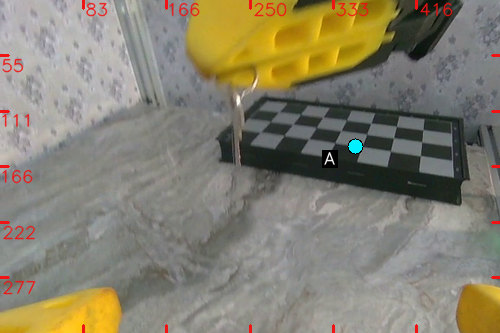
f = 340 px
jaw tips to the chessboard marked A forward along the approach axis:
38.5 cm.
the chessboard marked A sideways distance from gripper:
Right 10.6 cm.
